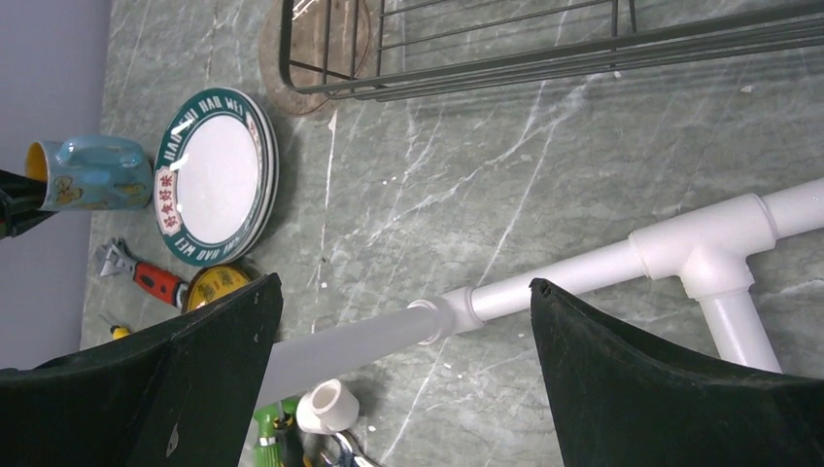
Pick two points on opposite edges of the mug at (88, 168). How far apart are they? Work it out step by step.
Actual span ≈ 9.4 cm
Opposite edges: (88, 135), (90, 209)
Span in the image = √((90 - 88)² + (209 - 135)²) = 74 px
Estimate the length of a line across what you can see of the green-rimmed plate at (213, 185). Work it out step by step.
Actual span ≈ 19.9 cm
Opposite edges: (210, 265), (215, 88)
Span in the image = √((215 - 210)² + (265 - 88)²) = 177 px
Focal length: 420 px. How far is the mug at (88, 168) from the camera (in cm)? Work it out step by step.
Depth = focal length × actual span / span in the image = 420 × 9.4 / 74 = 53.4 cm
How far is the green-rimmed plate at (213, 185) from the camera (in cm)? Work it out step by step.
Depth = focal length × actual span / span in the image = 420 × 19.9 / 177 = 47.2 cm
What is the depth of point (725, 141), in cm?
26.2
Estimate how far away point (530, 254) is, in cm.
32.2
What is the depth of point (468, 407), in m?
0.34
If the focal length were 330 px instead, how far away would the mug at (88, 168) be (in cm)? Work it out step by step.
Depth = focal length × actual span / span in the image = 330 × 9.4 / 74 = 41.9 cm
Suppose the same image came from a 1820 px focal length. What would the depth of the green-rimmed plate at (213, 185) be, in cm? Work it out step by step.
Depth = focal length × actual span / span in the image = 1820 × 19.9 / 177 = 204.6 cm
